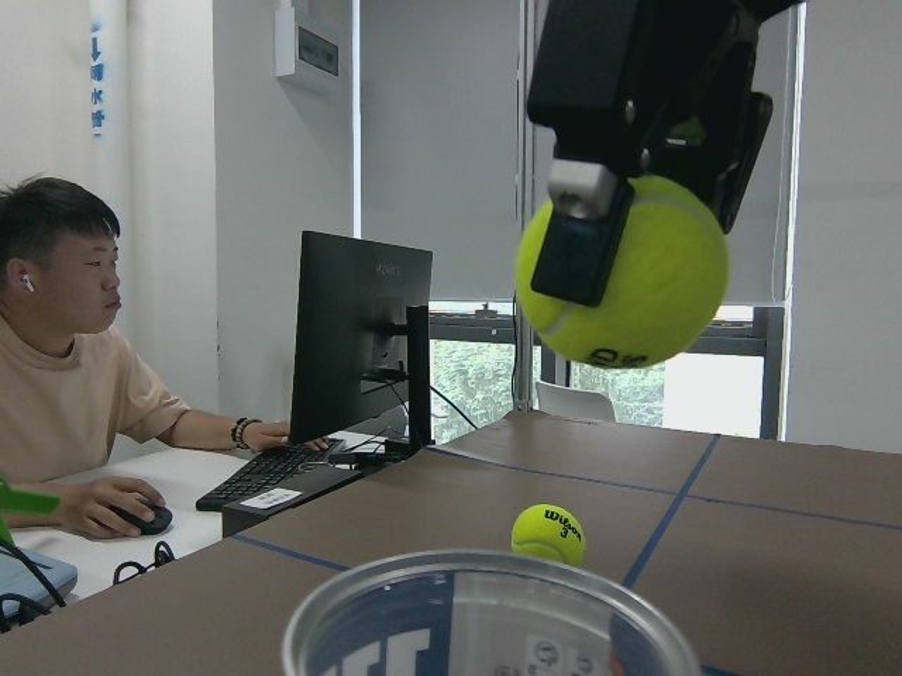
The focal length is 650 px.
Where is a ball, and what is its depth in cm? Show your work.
Location: (546, 531)
Edge pixels: (513, 524), (586, 540)
Size in the image = √((586 − 513)² + (540 − 524)²) = 75 px
Real size ≈ 6.8 cm
Distance from the camera = focal length × real size ÷ size in the image = 650 × 6.8 ÷ 75 = 58.9 cm
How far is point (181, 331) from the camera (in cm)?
227.5
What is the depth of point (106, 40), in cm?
215.0
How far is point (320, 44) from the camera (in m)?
2.542
